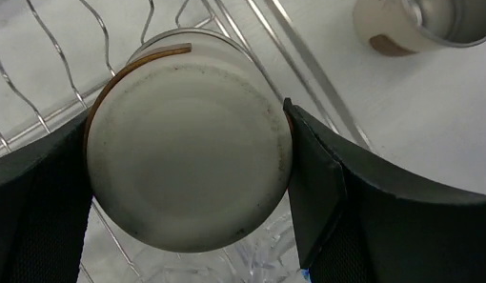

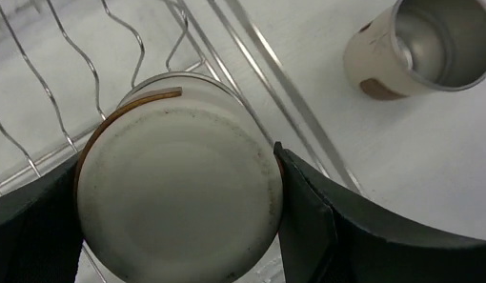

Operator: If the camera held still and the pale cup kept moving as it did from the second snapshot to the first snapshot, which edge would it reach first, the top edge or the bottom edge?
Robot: the top edge
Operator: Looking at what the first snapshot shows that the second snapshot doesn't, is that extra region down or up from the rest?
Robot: down
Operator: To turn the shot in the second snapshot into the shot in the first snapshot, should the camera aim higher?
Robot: no
